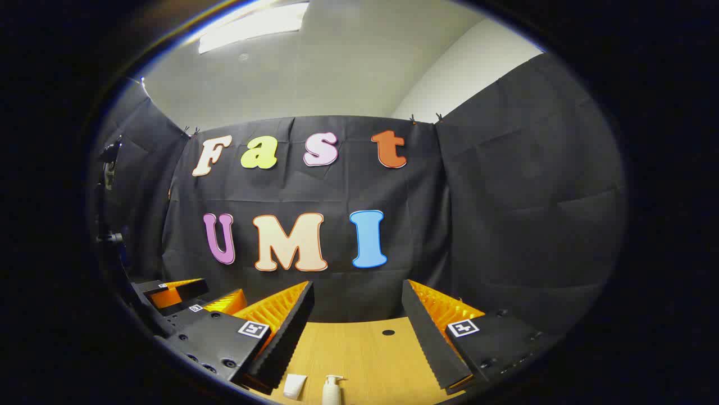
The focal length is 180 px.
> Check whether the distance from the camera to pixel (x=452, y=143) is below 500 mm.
No
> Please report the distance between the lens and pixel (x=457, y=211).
~910 mm
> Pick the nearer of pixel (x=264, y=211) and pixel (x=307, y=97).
Pixel (x=264, y=211)
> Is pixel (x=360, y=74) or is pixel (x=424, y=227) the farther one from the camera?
Pixel (x=360, y=74)
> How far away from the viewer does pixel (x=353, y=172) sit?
~1010 mm
